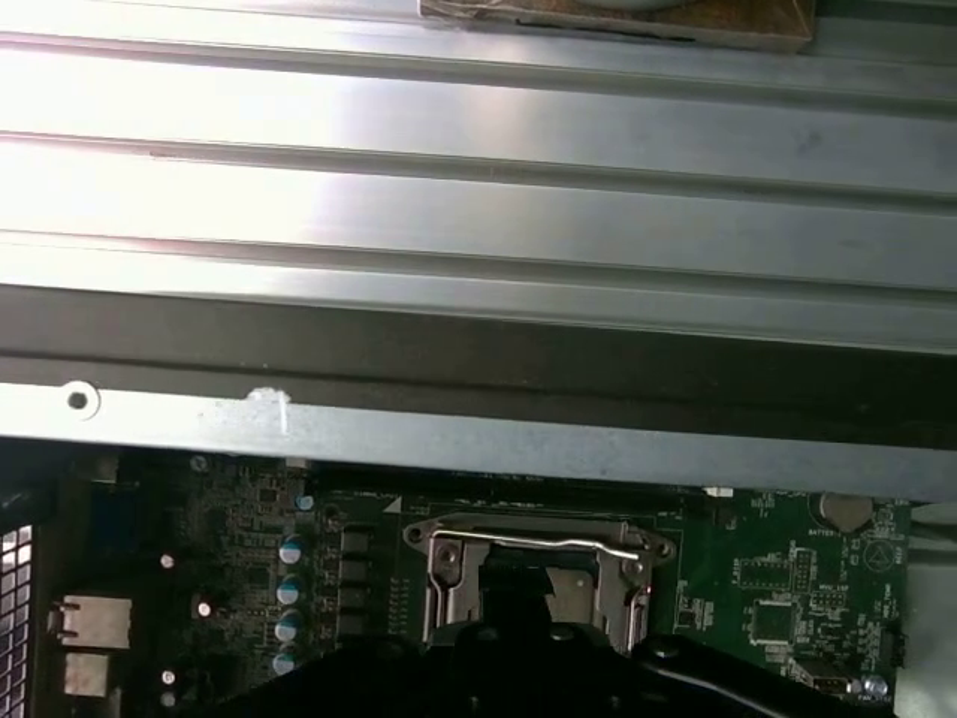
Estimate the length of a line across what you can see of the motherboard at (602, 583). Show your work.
Actual size ≈ 29.0 cm
Opposite edges: (148, 583), (903, 583)
Apparent size = 903 - 148 = 755 px
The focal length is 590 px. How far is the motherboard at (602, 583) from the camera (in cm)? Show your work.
Depth = focal length · actual size / apparent size = 590 · 29.0 / 755 = 22.7 cm
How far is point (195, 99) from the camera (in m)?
0.24
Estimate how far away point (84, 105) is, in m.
0.24
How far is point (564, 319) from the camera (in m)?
0.26
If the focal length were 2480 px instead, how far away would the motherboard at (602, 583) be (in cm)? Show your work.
Depth = focal length · actual size / apparent size = 2480 · 29.0 / 755 = 95.3 cm
